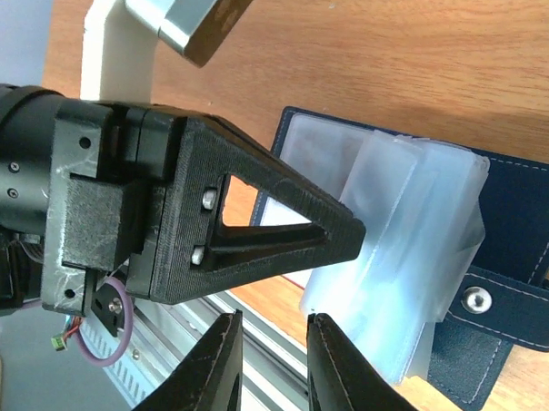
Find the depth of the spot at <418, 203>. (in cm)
Approximately 13.8 centimetres.
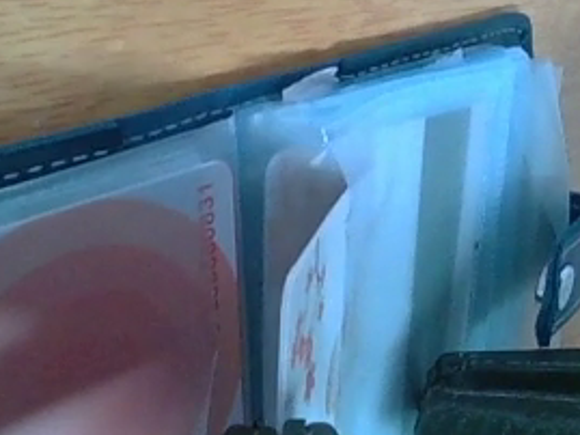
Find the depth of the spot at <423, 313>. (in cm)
Approximately 16.1 centimetres.
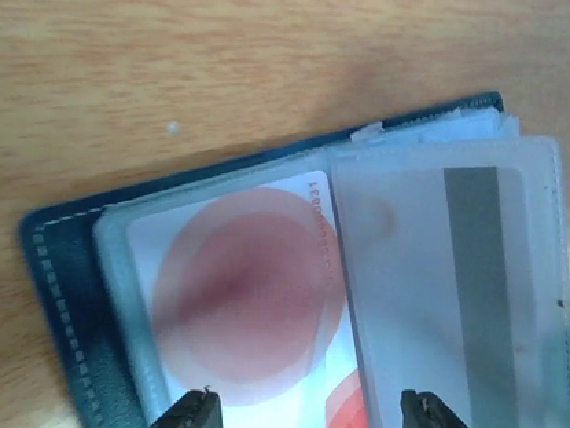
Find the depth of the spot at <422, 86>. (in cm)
Approximately 16.9 centimetres.
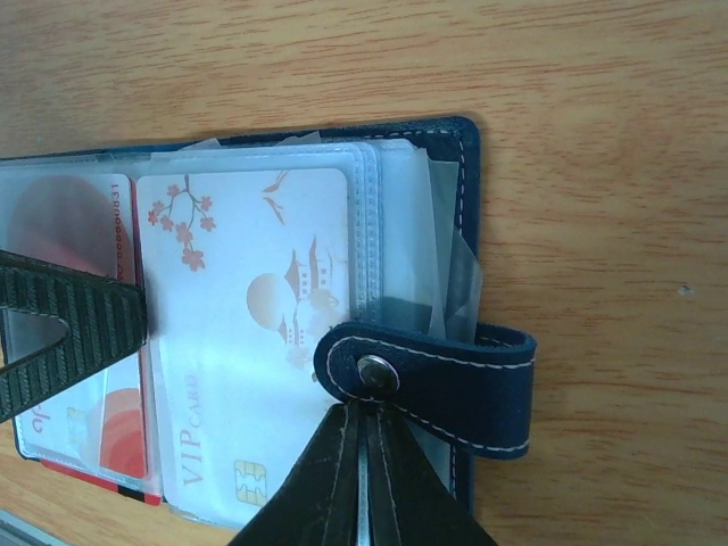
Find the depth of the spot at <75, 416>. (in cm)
Approximately 13.1 centimetres.
